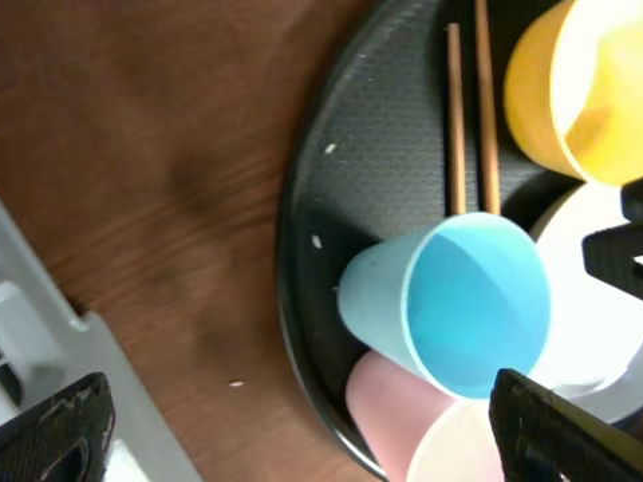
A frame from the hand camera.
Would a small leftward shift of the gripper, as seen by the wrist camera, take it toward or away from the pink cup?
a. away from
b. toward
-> a
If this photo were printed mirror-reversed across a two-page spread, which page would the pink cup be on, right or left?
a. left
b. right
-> a
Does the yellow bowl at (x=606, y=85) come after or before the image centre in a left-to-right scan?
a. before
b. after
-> b
